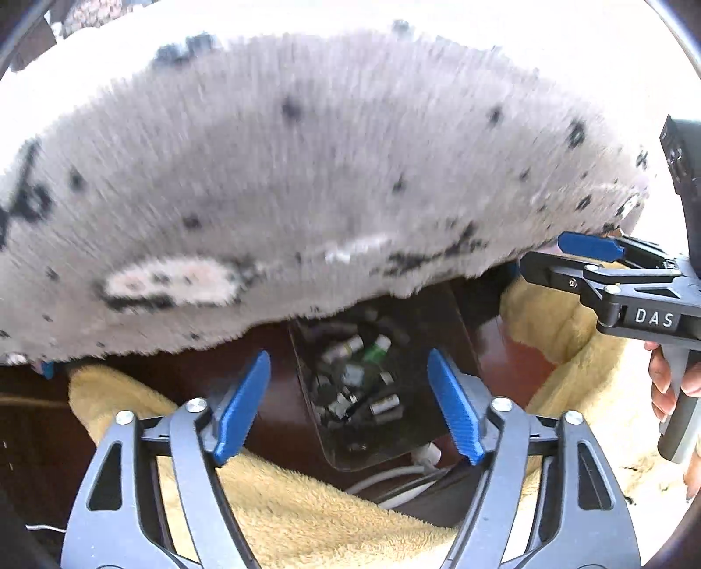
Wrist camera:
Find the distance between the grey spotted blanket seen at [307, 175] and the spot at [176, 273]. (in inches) 3.4
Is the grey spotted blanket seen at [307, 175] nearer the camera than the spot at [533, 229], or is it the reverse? grey spotted blanket seen at [307, 175]
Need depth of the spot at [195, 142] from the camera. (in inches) 3.1
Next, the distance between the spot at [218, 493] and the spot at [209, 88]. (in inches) 5.0
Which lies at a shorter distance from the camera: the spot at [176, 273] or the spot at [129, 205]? spot at [129, 205]
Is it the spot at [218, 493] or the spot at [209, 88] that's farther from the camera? spot at [209, 88]
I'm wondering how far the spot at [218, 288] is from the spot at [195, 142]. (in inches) 3.6
